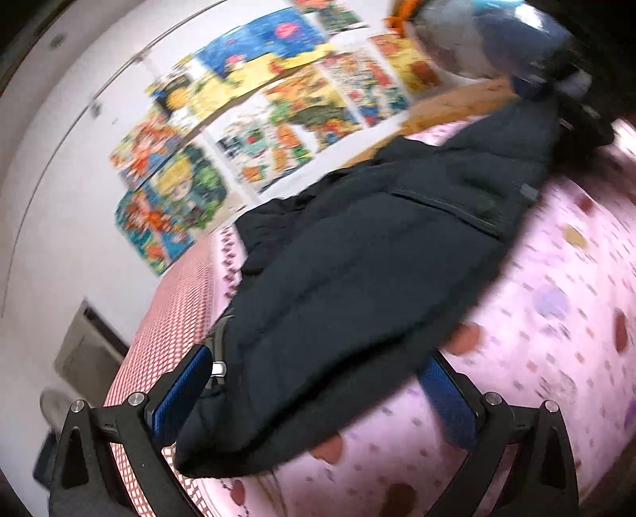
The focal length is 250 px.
1. Tell me the distance between the camera and the spot at 142,301.
A: 0.955 m B: 3.126 m C: 2.106 m D: 1.418 m
A: 0.955 m
2. What depth would a depth sensor at the camera report for the spot at 362,121?
A: 0.863 m B: 0.425 m C: 0.209 m
A: 0.863 m
3. Which is nearest the camera out of the spot at 357,391 and the spot at 433,90?
A: the spot at 433,90 B: the spot at 357,391
B: the spot at 357,391
4. Estimate depth: the spot at 348,451.
A: 0.077 m B: 0.053 m C: 0.036 m D: 0.025 m
A: 0.077 m
5. From where the camera sits, does the spot at 165,250 lie nearer than the spot at 481,177?
A: No B: Yes
A: No
6. What distance separates the spot at 433,90 from the spot at 357,391?
A: 2.077 m B: 1.355 m C: 3.185 m D: 0.884 m
B: 1.355 m
